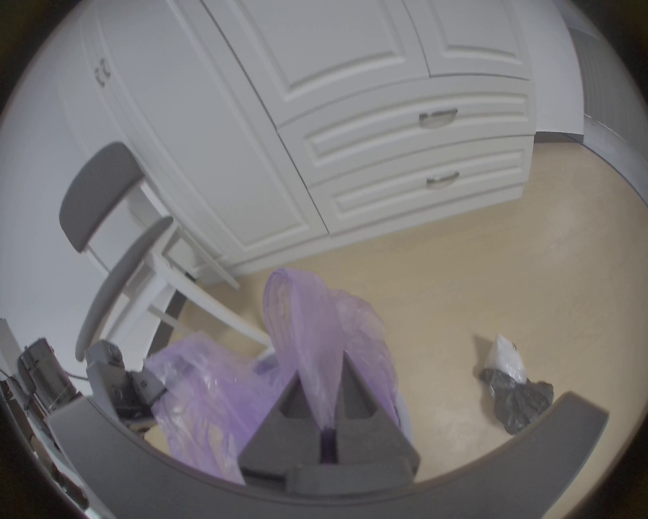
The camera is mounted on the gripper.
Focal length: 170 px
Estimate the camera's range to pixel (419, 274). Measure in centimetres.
It's about 46.2cm away.
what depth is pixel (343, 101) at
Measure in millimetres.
Somewhere near 315mm.
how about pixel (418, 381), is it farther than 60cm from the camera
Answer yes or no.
no
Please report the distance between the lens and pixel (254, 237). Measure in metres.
Approximately 0.630m.
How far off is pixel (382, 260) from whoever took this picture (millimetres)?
It's about 548mm away.
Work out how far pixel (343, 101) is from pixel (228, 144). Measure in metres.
0.315m
